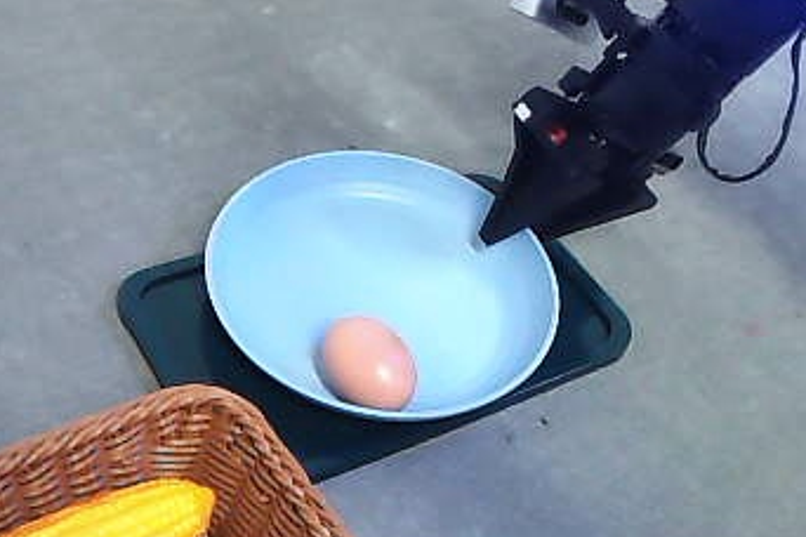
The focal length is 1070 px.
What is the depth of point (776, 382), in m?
0.633
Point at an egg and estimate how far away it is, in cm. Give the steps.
Pixel: (368, 368)
Opposite edges: (319, 362), (413, 362)
Apparent span = 413 - 319 = 94 px
True span ~ 5.1 cm
Distance = focal length * true span / apparent span = 1070 * 5.1 / 94 = 58.1 cm
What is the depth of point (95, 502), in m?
0.463
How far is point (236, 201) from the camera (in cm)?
63.1
